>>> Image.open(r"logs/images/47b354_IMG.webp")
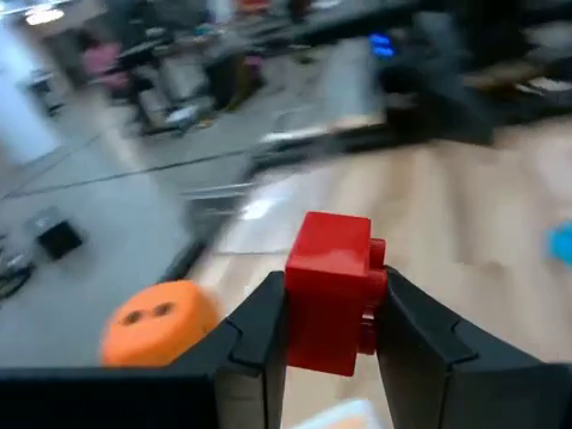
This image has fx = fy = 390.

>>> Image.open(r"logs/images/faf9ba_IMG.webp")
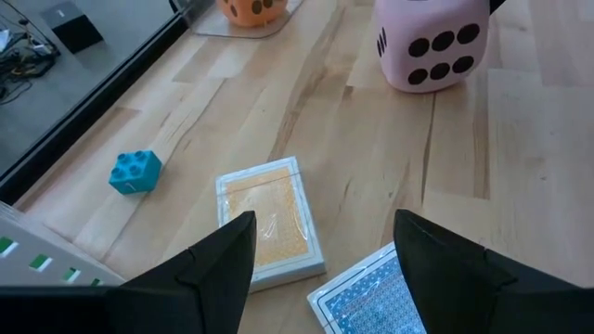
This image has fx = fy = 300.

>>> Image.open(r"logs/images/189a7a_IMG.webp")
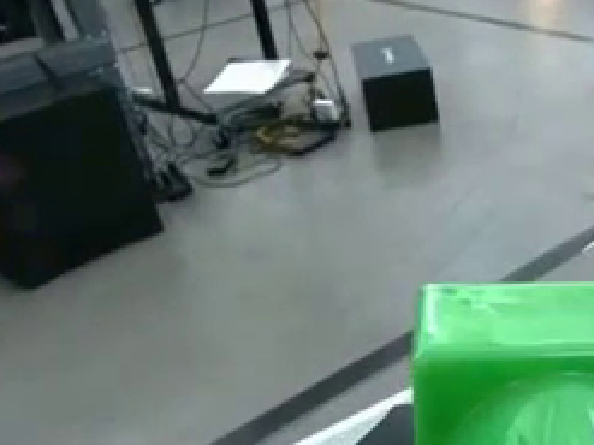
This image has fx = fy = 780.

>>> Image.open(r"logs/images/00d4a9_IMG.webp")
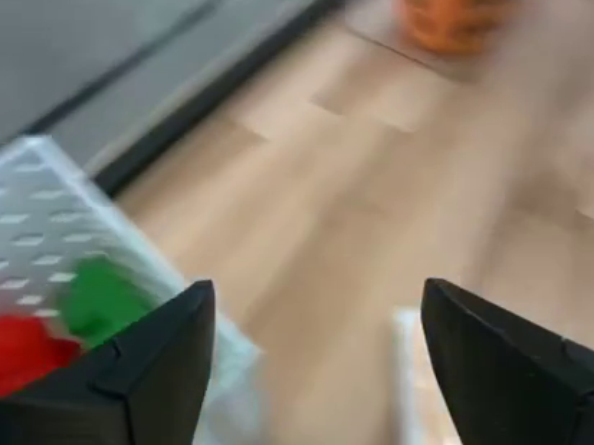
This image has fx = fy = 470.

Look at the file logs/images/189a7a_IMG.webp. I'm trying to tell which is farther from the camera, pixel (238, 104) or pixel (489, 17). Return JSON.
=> {"estimate": "pixel (489, 17)"}
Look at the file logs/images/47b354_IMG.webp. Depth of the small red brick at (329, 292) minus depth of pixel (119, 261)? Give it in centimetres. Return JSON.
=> {"estimate_cm": -228.3}
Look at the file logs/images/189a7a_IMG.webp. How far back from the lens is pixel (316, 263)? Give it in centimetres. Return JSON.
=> {"estimate_cm": 224.0}
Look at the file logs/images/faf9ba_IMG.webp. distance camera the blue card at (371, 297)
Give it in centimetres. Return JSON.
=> {"estimate_cm": 16.7}
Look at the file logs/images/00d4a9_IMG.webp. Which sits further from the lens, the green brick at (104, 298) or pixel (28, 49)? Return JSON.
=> {"estimate": "pixel (28, 49)"}
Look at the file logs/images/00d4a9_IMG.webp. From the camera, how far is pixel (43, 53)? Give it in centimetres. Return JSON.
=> {"estimate_cm": 179.9}
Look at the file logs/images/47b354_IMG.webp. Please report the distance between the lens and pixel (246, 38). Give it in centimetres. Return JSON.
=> {"estimate_cm": 485.5}
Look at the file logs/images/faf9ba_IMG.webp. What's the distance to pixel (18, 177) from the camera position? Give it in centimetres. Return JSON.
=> {"estimate_cm": 29.0}
